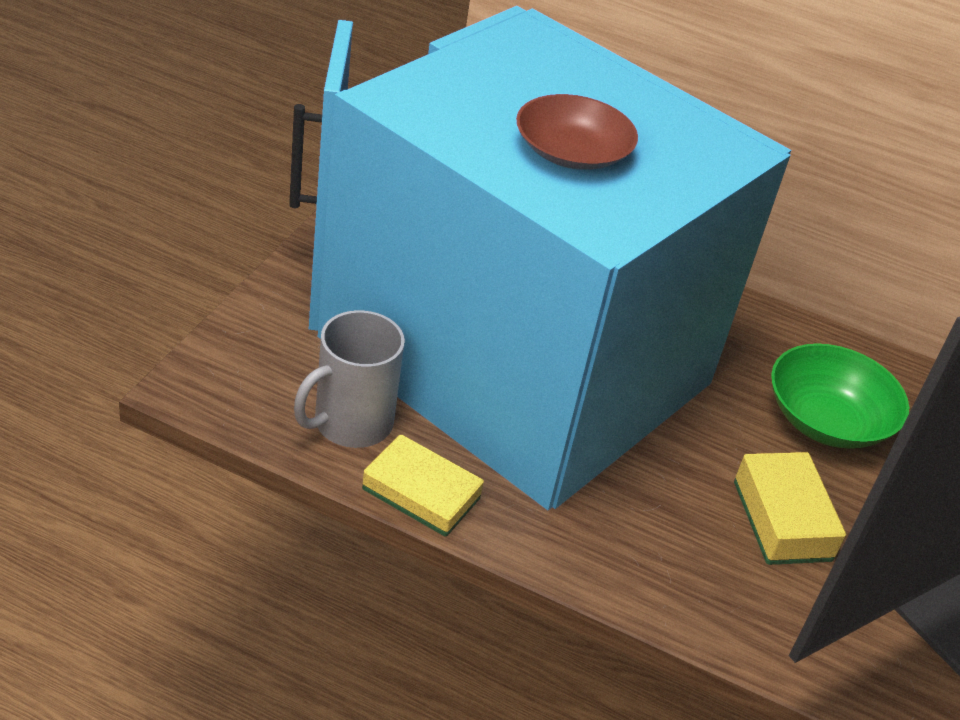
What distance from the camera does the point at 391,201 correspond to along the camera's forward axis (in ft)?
3.90

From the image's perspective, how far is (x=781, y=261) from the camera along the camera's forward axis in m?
1.79

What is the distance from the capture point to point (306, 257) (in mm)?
1461

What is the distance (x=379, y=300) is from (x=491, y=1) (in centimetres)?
64.4

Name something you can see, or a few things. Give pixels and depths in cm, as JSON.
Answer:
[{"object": "sponge", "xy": [422, 485], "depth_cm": 120.4}]

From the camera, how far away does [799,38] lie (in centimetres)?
159.9

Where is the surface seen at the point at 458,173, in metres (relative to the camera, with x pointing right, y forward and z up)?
(-0.018, 1.113, 0.156)

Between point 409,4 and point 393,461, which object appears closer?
point 393,461

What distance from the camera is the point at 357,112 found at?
45.91 inches

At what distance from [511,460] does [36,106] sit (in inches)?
71.43

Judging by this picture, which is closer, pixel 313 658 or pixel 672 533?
pixel 672 533

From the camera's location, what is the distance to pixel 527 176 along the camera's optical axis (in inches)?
44.24

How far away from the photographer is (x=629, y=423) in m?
1.27

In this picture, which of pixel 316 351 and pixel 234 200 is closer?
pixel 316 351

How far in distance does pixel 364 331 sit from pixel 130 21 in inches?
77.78

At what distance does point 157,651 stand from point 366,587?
305 millimetres

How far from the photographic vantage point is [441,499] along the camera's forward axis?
1.20 m

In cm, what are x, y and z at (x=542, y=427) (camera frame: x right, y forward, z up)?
(5.6, 118.8, -6.0)
